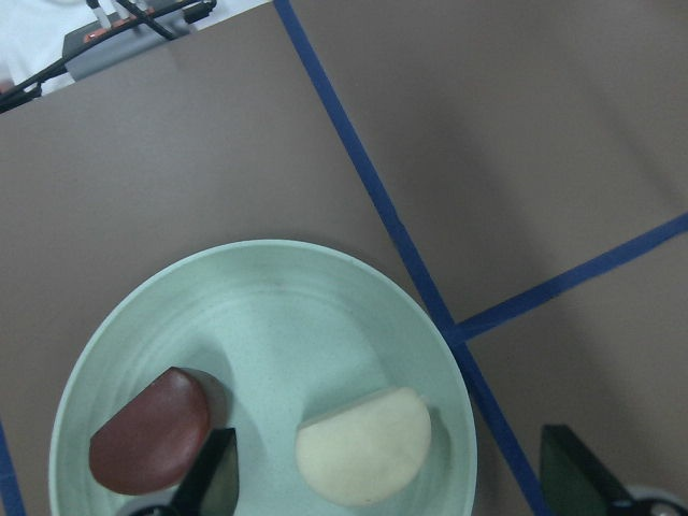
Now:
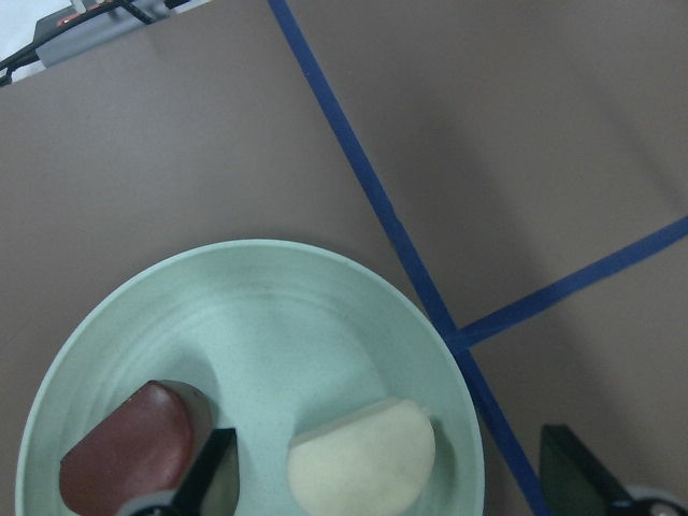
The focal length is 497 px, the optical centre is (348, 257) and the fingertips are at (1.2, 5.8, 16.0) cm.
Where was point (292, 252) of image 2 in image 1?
[302, 251]
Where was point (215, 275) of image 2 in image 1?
[230, 273]
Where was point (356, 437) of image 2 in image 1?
[358, 421]
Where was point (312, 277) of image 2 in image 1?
[320, 275]
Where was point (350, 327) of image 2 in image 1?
[355, 321]
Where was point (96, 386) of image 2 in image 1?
[121, 373]
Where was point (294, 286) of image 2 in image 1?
[303, 283]
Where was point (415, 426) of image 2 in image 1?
[412, 411]
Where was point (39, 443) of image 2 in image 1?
[70, 424]
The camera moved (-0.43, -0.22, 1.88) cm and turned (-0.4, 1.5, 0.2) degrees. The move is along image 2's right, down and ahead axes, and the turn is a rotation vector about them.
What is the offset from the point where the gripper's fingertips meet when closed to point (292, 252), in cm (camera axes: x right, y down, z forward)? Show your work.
In image 1: (302, 251)
Lens distortion: small
With the camera's turn undone = (302, 251) rotated by (0.4, -1.5, -0.2) degrees = (289, 248)
Parallax in y = 248 - 252 = -4 px, too small to triangulate
Depth by eye ≈ 23.3 cm
Right of the camera = (x - centre x) * depth / focal length = (292 - 348) * 23.3 / 497 = -2.6 cm
Down from the camera = (y - centre y) * depth / focal length = (252 - 257) * 23.3 / 497 = -0.2 cm
Offset = (right, down, depth) - fingertips = (-2.6, -0.2, 23.3) - (1.2, 5.8, 16.0) = (-3.8, -6.0, 7.3) cm
Is that point where the fingertips would close? no
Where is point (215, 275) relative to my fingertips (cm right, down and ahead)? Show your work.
In image 1: (230, 273)
Lens distortion: small
With the camera's turn undone = (230, 273) rotated by (0.4, -1.5, -0.2) degrees = (216, 270)
Parallax in y = 270 - 275 = -5 px, too small to triangulate
Depth by eye ≈ 24.1 cm
Right of the camera = (x - centre x) * depth / focal length = (215 - 348) * 24.1 / 497 = -6.4 cm
Down from the camera = (y - centre y) * depth / focal length = (275 - 257) * 24.1 / 497 = 0.9 cm
Offset = (right, down, depth) - fingertips = (-6.4, 0.9, 24.1) - (1.2, 5.8, 16.0) = (-7.6, -4.9, 8.1) cm
Is that point where the fingertips would close? no
